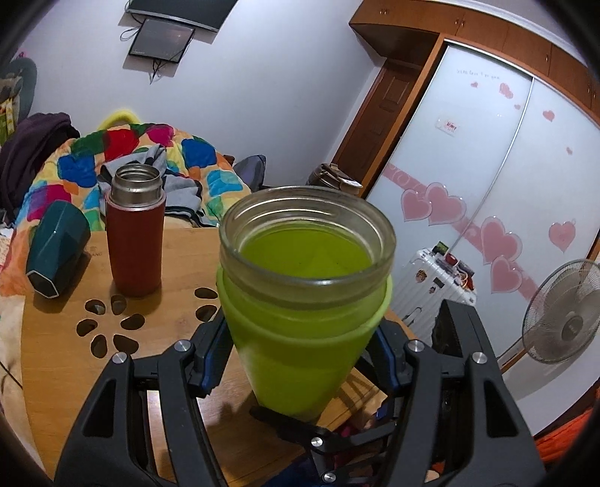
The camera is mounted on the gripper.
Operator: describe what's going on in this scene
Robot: a black two-fingered gripper is around a green cup with a clear rim, above a wooden table with flower-shaped cutouts. a red flask and a dark teal cup lying on its side are also on the table. behind it there's a colorful patchwork-style cover, a white wardrobe with pink hearts and a fan.
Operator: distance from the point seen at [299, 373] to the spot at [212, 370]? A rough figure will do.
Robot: Approximately 3 cm.
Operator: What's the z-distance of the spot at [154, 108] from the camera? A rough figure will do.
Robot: The depth is 124 cm.
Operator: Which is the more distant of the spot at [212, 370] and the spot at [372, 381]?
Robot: The farther one is the spot at [372, 381].
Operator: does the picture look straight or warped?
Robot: warped and tilted, like a wide-angle lens
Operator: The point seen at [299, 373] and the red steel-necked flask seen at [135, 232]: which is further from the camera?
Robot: The red steel-necked flask is more distant.
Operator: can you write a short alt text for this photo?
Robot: a gripper holds a lime-green cup over a wooden table in a bedroom.
